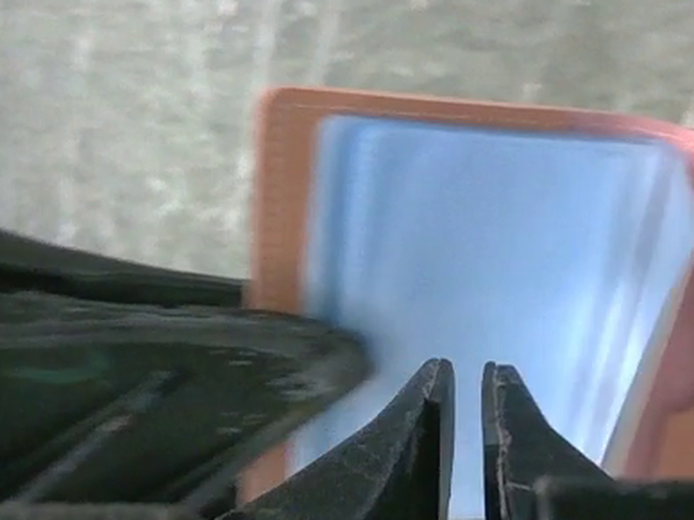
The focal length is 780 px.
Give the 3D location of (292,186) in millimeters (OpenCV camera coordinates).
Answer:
(-9, -13, 149)

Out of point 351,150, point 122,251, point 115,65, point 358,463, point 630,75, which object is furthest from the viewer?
point 122,251

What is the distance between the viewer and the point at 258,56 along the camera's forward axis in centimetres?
29.8

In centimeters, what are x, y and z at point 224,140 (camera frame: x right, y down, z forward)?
(-4.8, -4.8, 33.0)

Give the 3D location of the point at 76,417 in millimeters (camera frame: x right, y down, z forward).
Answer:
(-50, 30, 156)

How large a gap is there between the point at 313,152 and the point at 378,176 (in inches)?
0.48

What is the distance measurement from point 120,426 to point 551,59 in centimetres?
13.4

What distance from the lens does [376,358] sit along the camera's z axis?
16.3 centimetres

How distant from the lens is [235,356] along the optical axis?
0.15 meters

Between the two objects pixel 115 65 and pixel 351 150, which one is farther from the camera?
pixel 115 65

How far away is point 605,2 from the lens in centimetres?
18.3

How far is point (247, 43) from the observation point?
301mm

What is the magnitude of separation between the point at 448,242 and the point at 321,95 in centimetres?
3.6

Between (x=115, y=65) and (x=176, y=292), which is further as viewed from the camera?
(x=115, y=65)

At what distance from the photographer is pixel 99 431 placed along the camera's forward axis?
157 millimetres

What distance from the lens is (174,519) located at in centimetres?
3.6

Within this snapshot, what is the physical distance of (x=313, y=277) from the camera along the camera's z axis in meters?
0.16

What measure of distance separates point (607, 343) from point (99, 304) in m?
0.10

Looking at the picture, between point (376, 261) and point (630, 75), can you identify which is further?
point (630, 75)

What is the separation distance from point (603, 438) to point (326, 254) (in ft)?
0.25

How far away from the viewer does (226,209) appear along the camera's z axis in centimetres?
34.4

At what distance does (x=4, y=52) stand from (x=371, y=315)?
39.9cm

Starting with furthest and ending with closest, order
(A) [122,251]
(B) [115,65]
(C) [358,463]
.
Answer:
(A) [122,251] → (B) [115,65] → (C) [358,463]
